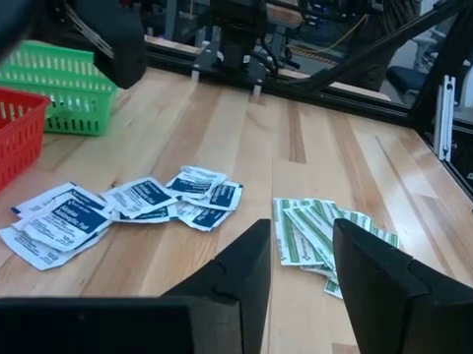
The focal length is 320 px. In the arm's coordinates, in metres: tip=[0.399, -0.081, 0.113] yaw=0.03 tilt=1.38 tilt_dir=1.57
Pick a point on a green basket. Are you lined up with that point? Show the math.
Green basket: pixel (48, 70)
Where the gripper would land if it went straight down: below the image
Error right in the image ≈ -0.271 m
Error up in the image ≈ 0.298 m
Image right, in the arm's axes = (cos(yaw), sin(yaw)) = (cos(0.03), sin(0.03)) = (1.000, 0.030)
Image up, in the arm's axes = (-sin(yaw), cos(yaw)) = (-0.030, 1.000)
Move = error right × image right + error up × image up = -0.271 × (1.000, 0.030) + 0.298 × (-0.030, 1.000) = (-0.280, 0.290) m
Goal = tip + move = (0.399, -0.081) + (-0.280, 0.290) = (0.119, 0.209) m
Length of the move = √((-0.280)² + 0.290²) = 0.403 m
Lined up (within 0.02 m)? 0.403 ≥ 0.02, so no
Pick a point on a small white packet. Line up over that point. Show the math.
Small white packet: pixel (140, 196)
Where the gripper would land if it went straight down: below the image
Error right in the image ≈ -0.110 m
Error up in the image ≈ 0.145 m
Image right, in the arm's axes = (cos(yaw), sin(yaw)) = (cos(0.03), sin(0.03)) = (1.000, 0.030)
Image up, in the arm's axes = (-sin(yaw), cos(yaw)) = (-0.030, 1.000)
Move = error right × image right + error up × image up = -0.110 × (1.000, 0.030) + 0.145 × (-0.030, 1.000) = (-0.114, 0.142) m
Goal = tip + move = (0.399, -0.081) + (-0.114, 0.142) = (0.285, 0.061) m
Length of the move = √((-0.114)² + 0.142²) = 0.182 m
Already lined up (within 0.02 m)? 0.182 ≥ 0.02, so no
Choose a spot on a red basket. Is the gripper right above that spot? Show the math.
Red basket: pixel (0, 112)
Where the gripper would land if it went straight down: below the image
Error right in the image ≈ -0.241 m
Error up in the image ≈ 0.178 m
Image right, in the arm's axes = (cos(yaw), sin(yaw)) = (cos(0.03), sin(0.03)) = (1.000, 0.030)
Image up, in the arm's axes = (-sin(yaw), cos(yaw)) = (-0.030, 1.000)
Move = error right × image right + error up × image up = -0.241 × (1.000, 0.030) + 0.178 × (-0.030, 1.000) = (-0.246, 0.171) m
Goal = tip + move = (0.399, -0.081) + (-0.246, 0.171) = (0.153, 0.090) m
Length of the move = √((-0.246)² + 0.171²) = 0.300 m
Lined up (within 0.02 m)? 0.300 ≥ 0.02, so no
